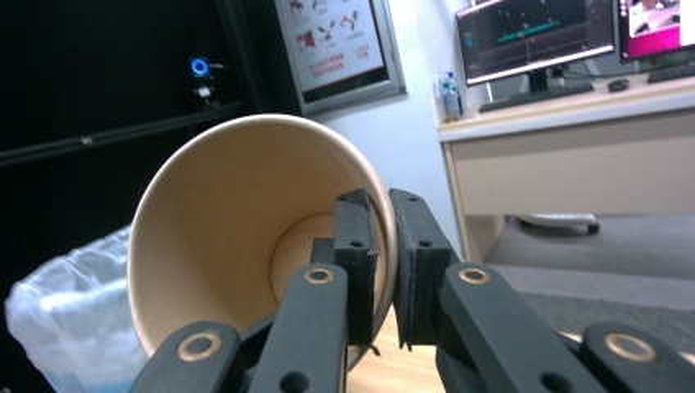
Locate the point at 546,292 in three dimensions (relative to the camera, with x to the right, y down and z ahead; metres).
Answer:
(0.813, 0.391, 1.439)

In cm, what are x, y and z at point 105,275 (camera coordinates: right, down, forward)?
(-24.1, 8.0, 35.4)

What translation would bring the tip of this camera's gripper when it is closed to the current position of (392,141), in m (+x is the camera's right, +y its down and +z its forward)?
(0.201, -0.257, 1.518)

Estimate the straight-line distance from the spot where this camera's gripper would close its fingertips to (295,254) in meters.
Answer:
0.09

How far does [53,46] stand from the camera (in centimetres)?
112.6

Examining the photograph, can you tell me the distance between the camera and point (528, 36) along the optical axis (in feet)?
4.98

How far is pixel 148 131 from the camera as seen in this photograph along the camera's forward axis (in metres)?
1.32

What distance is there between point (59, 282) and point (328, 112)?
154.8cm

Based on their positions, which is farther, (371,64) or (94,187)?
(371,64)

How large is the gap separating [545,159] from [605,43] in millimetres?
535

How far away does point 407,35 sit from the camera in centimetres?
141.7

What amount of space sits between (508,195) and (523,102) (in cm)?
40.8

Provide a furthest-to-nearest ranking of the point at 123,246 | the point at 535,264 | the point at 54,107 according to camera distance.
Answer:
the point at 535,264
the point at 54,107
the point at 123,246

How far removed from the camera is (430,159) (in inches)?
61.36

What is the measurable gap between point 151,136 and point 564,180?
1555mm

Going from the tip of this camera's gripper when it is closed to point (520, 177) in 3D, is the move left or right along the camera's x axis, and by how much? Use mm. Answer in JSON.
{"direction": "right", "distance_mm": 674}

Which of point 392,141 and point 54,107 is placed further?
point 392,141

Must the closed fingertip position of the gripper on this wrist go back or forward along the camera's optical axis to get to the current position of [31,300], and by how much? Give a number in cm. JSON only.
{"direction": "forward", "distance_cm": 13.1}

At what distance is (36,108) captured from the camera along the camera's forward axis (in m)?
1.08

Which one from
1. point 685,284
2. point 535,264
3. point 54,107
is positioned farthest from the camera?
point 535,264

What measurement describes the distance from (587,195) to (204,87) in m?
1.55

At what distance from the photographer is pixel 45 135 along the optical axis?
1.09m

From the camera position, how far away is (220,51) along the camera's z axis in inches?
60.59

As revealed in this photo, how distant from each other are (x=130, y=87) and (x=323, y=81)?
0.81m

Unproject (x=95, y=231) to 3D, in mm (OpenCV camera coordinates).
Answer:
(-855, 121, 1206)

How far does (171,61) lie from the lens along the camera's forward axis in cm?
140.6
